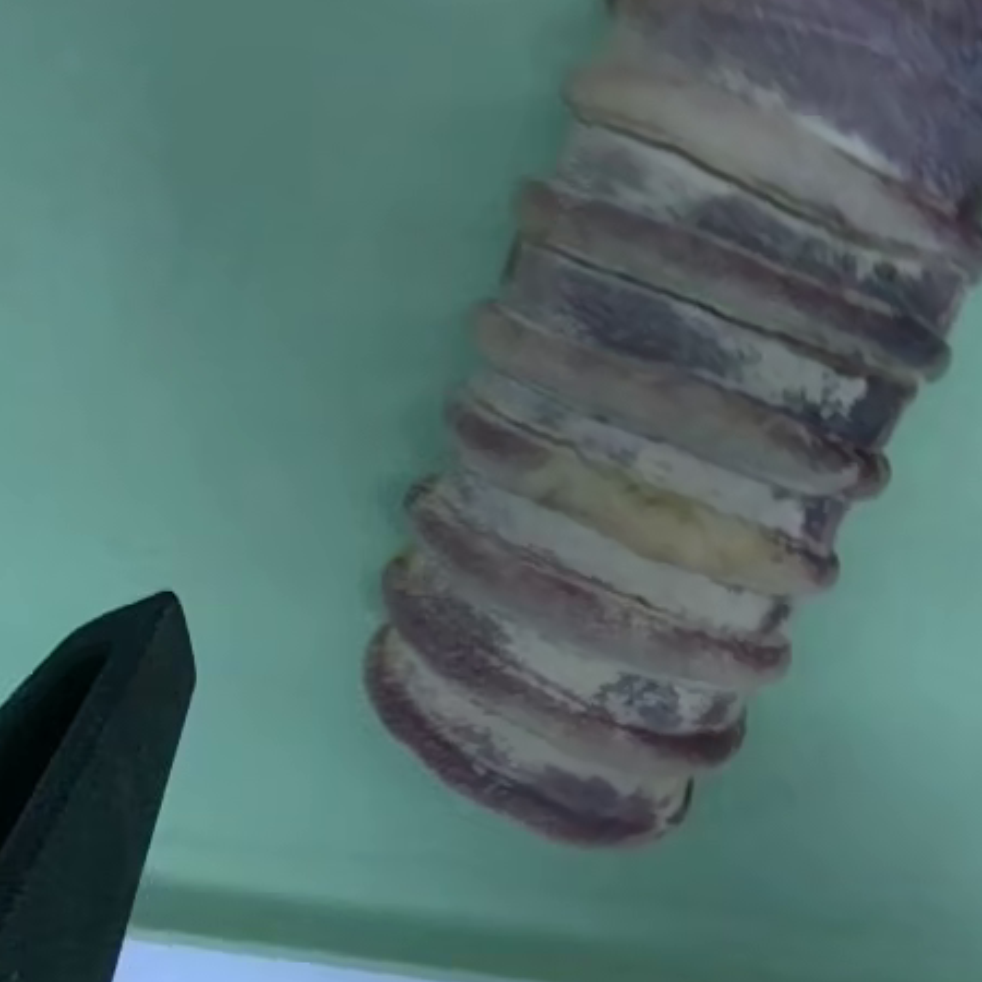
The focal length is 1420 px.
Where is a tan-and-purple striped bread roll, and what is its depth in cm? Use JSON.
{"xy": [810, 94], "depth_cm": 19.1}
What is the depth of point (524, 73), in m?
0.23
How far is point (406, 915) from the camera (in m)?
0.28
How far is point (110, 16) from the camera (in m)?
0.24
